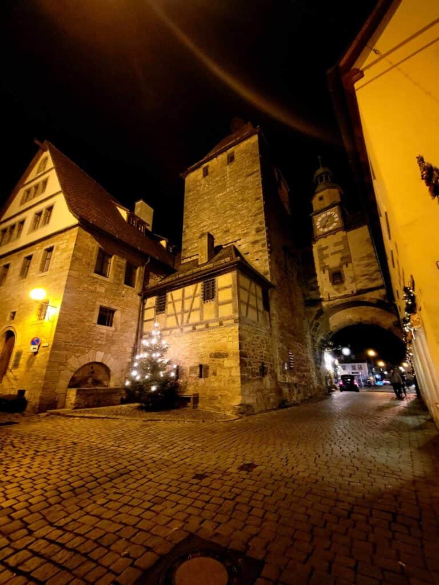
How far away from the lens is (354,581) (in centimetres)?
162

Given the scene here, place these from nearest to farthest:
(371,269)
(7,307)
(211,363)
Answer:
(211,363), (7,307), (371,269)

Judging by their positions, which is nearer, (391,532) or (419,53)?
(391,532)

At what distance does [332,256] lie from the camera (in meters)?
16.8

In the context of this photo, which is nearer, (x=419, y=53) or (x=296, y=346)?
(x=419, y=53)

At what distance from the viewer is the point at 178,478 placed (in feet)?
10.5

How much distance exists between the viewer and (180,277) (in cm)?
1148

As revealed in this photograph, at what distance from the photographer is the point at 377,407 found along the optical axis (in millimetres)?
9656

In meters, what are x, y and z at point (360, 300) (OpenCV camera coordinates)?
(8.83, 0.52, 15.11)

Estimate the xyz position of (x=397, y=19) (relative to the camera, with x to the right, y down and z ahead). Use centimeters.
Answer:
(359, -552, 487)

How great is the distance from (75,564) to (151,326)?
10.8m

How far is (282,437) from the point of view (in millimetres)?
5246

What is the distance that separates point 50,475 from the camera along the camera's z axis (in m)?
3.31

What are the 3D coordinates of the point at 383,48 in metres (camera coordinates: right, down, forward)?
(3.50, -5.22, 5.16)

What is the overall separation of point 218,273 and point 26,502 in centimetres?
875

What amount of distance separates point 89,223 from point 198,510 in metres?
11.8

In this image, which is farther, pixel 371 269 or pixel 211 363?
pixel 371 269

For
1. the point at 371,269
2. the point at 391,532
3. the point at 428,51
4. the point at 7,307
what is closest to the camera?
the point at 391,532

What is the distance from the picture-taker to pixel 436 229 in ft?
12.7

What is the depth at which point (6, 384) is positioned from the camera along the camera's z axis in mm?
9828

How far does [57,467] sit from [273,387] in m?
8.67

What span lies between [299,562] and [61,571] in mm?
1724

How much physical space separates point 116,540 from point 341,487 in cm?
250
